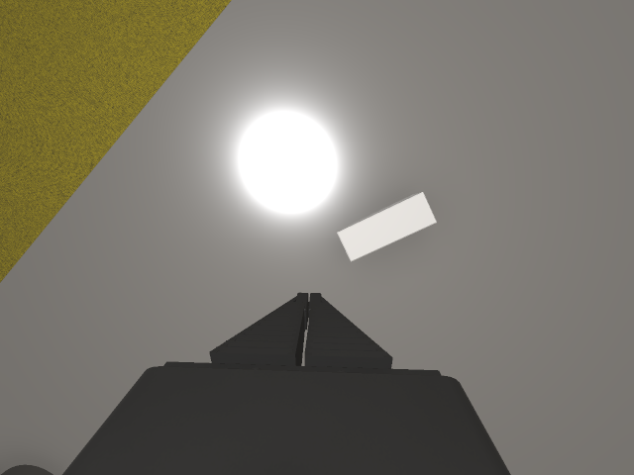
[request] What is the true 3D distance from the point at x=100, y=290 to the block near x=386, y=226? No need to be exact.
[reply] 262 mm.
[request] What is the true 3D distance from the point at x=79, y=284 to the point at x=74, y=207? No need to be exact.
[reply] 71 mm.
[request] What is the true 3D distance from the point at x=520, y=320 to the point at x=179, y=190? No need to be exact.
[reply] 307 mm.
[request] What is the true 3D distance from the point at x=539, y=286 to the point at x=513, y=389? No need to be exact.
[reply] 91 mm.
